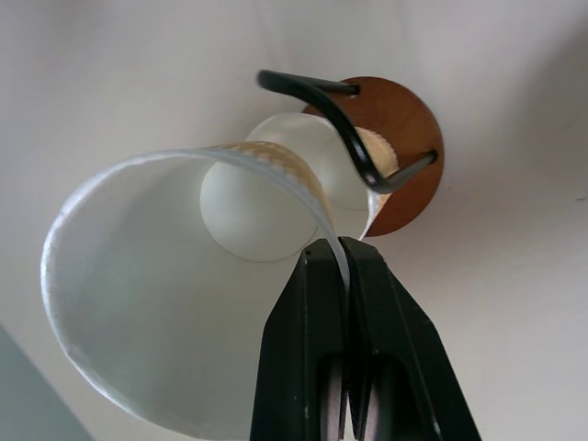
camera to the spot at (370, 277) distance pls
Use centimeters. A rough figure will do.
roughly 7 cm
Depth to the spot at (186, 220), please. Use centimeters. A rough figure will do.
roughly 15 cm
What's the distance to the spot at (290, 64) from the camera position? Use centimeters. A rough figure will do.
roughly 24 cm
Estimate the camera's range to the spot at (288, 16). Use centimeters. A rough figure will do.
roughly 23 cm
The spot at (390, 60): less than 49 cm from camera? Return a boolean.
true
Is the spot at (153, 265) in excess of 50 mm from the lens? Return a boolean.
true
